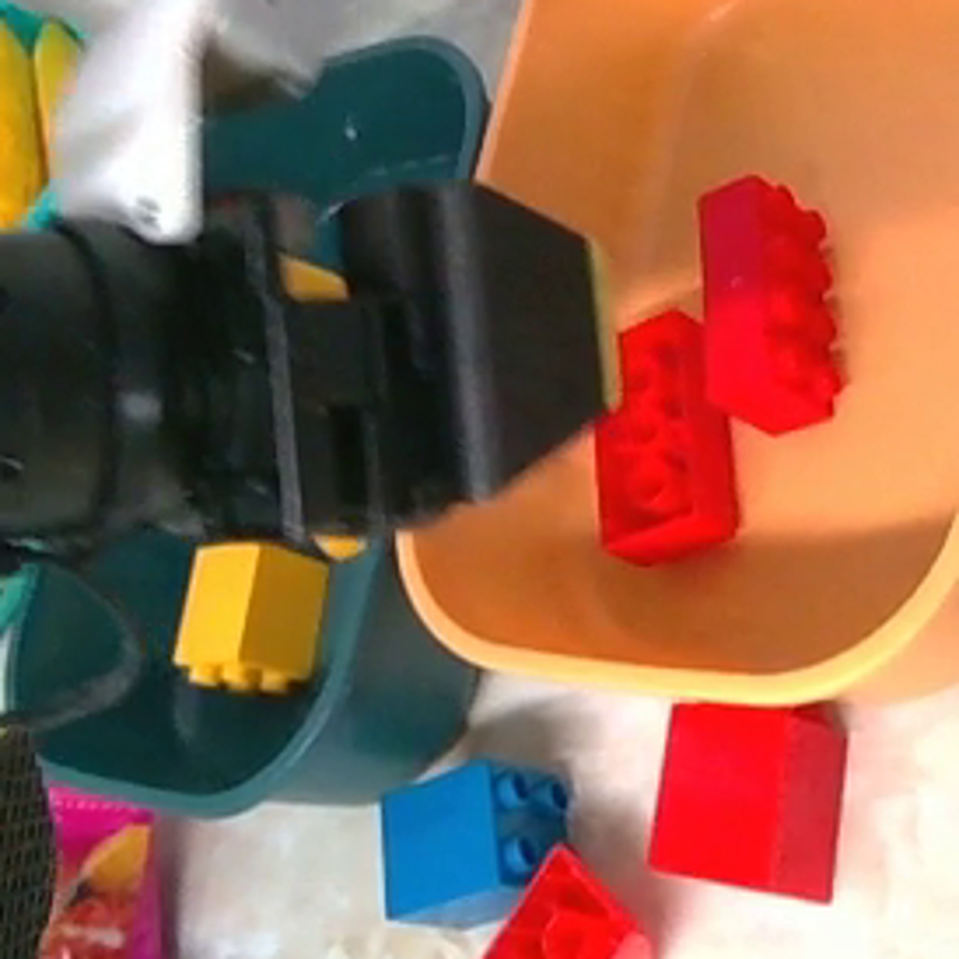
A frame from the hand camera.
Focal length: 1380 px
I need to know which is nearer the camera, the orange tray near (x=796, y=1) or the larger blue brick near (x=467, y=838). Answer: larger blue brick
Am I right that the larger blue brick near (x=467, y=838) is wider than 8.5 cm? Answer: no
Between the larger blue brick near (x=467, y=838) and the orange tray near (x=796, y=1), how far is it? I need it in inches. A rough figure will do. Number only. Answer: 10
